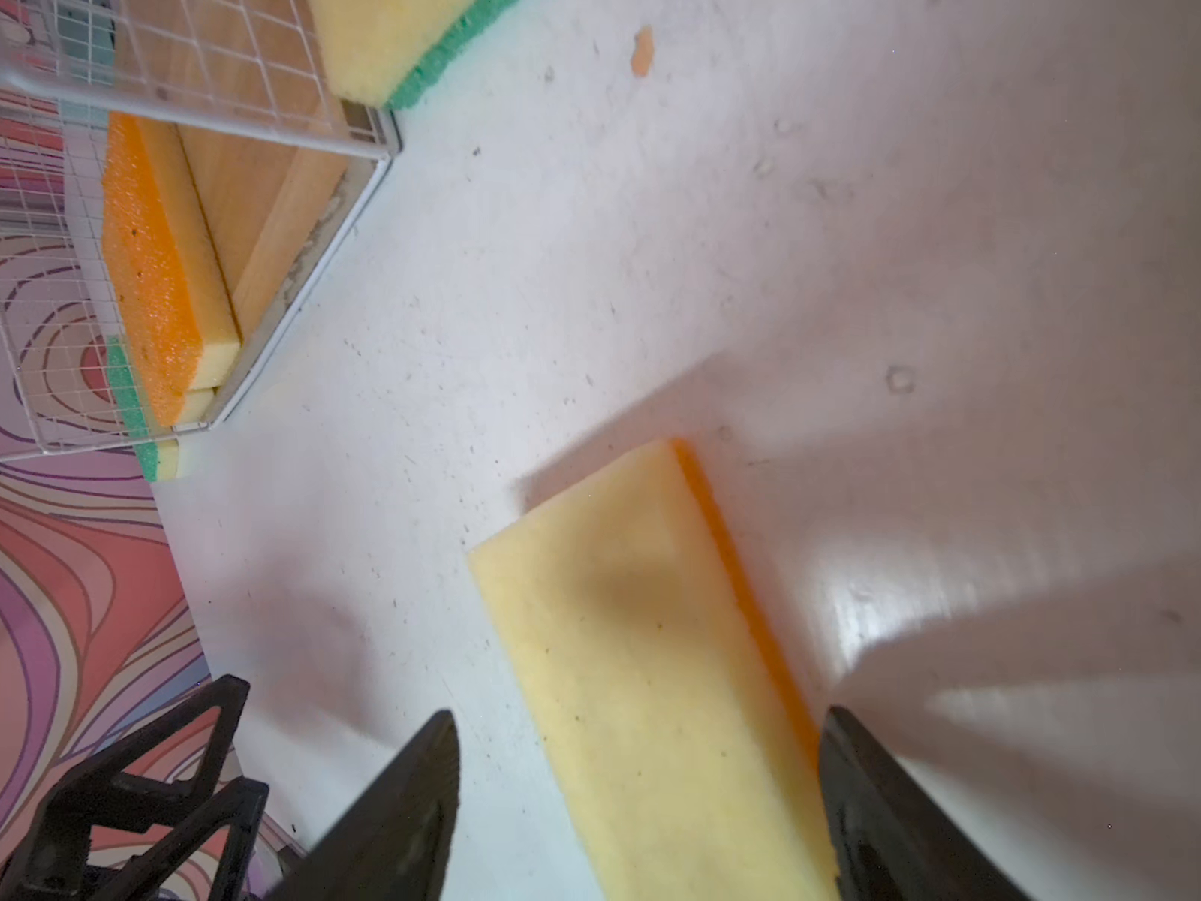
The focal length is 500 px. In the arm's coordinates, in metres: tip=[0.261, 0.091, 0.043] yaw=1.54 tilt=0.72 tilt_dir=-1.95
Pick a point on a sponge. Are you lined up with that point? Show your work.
Sponge: pixel (386, 42)
Going straight down, the gripper lands at: (662, 700)
Offset right in the picture ≈ -0.081 m
Offset up in the picture ≈ 0.132 m
Picture right, in the arm's axes = (cos(yaw), sin(yaw)) = (cos(1.54), sin(1.54)) = (0.031, 1.000)
Picture up, in the arm's axes = (-sin(yaw), cos(yaw)) = (-1.000, 0.031)
Move = offset right × picture right + offset up × picture up = -0.081 × (0.031, 1.000) + 0.132 × (-1.000, 0.031) = (-0.135, -0.077) m
New position = tip + move = (0.261, 0.091) + (-0.135, -0.077) = (0.126, 0.014) m
Length of the move = √((-0.135)² + (-0.077)²) = 0.155 m
Lined up (within 0.02 m)? 0.155 ≥ 0.02, so no
